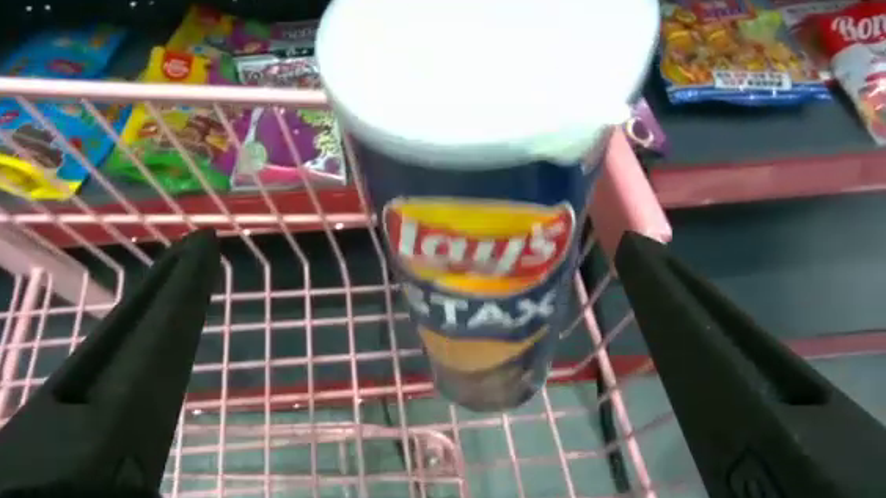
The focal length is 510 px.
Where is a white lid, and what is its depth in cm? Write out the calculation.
Pixel: (483, 69)
Opposite edges: (321, 73), (643, 73)
Span in pixels = 643 − 321 = 322 px
Real span ≈ 6.2 cm
Distance = focal length × real span ÷ span in pixels = 510 × 6.2 ÷ 322 = 9.8 cm
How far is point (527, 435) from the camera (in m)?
0.89
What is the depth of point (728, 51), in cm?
52.0
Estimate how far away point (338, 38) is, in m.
0.11
